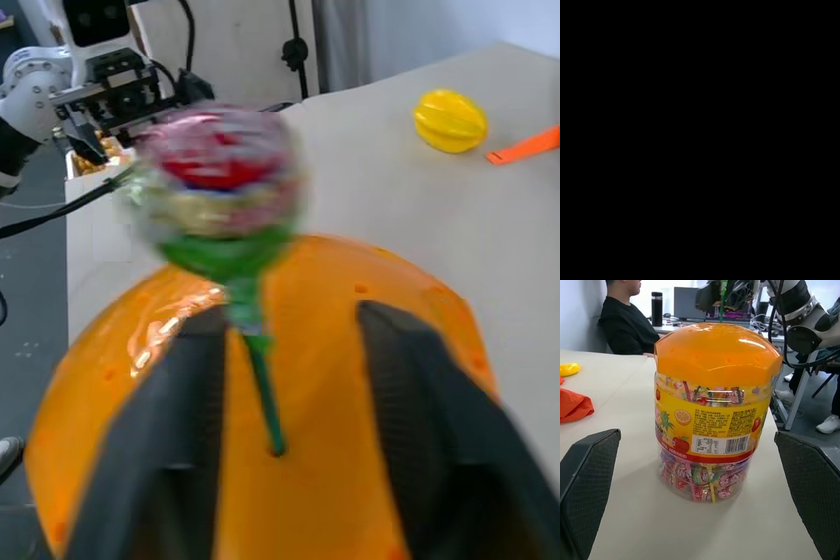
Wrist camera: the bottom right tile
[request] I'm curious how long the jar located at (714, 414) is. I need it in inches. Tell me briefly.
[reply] I'd guess 7.8 inches.
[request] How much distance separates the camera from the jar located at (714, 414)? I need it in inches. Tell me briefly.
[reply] Depth: 8.2 inches.
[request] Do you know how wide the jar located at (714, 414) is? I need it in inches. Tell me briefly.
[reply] It measures about 4.5 inches.
